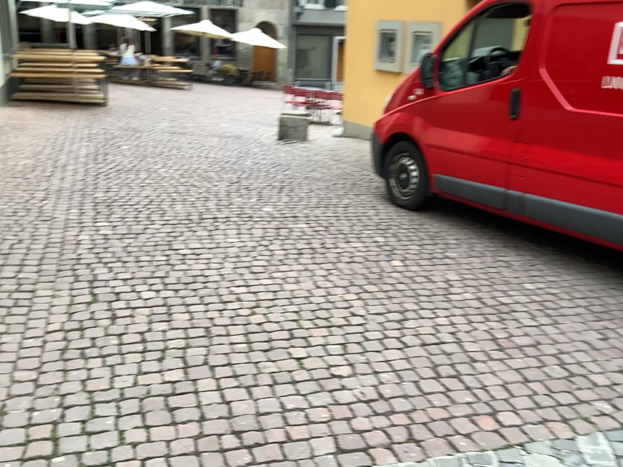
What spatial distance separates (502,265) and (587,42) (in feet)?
5.12

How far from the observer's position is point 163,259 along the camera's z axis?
451 centimetres

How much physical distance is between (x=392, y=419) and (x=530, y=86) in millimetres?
2812

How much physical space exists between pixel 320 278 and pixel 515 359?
1419mm

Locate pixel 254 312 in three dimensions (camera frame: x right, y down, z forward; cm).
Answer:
(-32, 45, 374)

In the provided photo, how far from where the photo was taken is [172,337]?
3.39 m

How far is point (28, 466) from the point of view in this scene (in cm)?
235

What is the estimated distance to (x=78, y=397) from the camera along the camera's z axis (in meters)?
2.81

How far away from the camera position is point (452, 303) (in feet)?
13.1

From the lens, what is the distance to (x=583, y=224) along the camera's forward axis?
4386 millimetres

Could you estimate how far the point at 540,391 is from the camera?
3.01 metres

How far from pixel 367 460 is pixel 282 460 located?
1.03 ft

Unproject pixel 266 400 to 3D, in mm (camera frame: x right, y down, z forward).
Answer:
(-190, 715, 2832)

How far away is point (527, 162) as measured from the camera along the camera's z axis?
15.1ft

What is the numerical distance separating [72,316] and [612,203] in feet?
10.8

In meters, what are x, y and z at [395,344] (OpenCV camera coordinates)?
(0.43, 0.57, 3.42)

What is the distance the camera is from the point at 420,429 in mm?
2666

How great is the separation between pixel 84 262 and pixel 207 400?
6.51 ft
